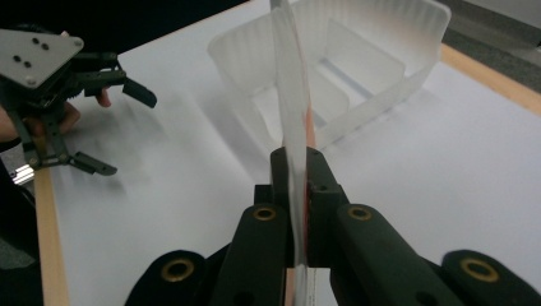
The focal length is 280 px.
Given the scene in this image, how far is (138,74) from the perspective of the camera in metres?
0.420

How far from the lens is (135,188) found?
0.308 metres

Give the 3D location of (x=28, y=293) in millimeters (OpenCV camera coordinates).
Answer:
(-280, 164, 321)

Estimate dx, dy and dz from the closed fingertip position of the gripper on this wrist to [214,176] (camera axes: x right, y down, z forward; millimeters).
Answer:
(-70, 20, 195)

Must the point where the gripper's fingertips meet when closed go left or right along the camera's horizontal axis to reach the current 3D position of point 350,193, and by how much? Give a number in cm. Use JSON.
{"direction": "right", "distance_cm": 7.2}

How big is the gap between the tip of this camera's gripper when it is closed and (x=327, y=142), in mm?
197

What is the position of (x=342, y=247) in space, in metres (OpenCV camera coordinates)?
(0.018, 0.023, 0.067)

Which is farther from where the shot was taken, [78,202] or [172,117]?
[172,117]

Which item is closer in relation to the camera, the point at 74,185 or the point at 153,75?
the point at 74,185

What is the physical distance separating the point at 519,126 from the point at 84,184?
494 millimetres

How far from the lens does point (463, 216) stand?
258mm

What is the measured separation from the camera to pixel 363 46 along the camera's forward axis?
327 mm

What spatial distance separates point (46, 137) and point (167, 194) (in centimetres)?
12.9

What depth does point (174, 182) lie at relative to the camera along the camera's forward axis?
1.007ft

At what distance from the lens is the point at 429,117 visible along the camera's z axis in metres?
0.324

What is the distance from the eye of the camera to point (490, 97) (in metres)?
0.331

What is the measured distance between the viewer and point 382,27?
36.3cm

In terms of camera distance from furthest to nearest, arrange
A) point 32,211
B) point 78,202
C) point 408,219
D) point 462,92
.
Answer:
point 32,211 → point 462,92 → point 78,202 → point 408,219

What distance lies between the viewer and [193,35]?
46.8 cm

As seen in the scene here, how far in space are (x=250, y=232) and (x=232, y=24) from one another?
18.85 inches

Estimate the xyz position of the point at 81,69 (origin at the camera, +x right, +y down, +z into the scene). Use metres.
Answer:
(-0.199, -0.088, 0.290)

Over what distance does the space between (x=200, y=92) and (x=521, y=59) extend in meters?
1.598

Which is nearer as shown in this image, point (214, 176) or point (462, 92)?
point (214, 176)

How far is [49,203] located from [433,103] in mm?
465

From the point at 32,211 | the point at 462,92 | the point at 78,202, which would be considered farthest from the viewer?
the point at 32,211

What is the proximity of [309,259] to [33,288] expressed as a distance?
0.402 m

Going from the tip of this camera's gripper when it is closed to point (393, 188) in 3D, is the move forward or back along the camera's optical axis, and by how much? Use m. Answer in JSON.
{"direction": "forward", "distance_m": 0.167}
